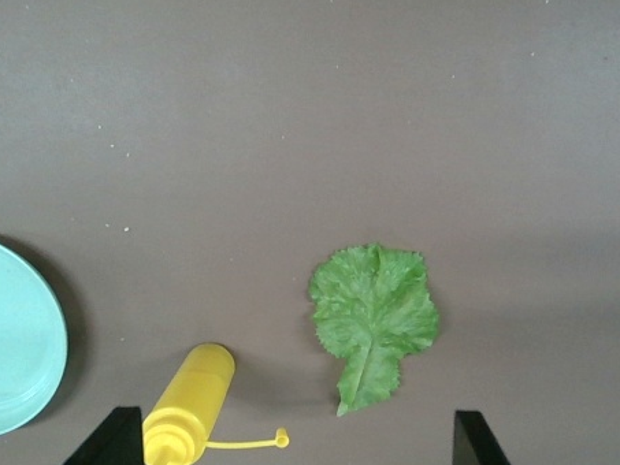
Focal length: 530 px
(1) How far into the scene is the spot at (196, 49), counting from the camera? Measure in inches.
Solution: Approx. 18.6 in
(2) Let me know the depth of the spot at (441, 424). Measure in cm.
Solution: Approx. 51.8 cm
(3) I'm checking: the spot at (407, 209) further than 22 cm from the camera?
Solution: Yes
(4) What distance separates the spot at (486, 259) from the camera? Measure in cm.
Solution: Approx. 48.9 cm
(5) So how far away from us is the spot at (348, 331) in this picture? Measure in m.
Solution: Approx. 0.494 m
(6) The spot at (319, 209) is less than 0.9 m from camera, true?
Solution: Yes
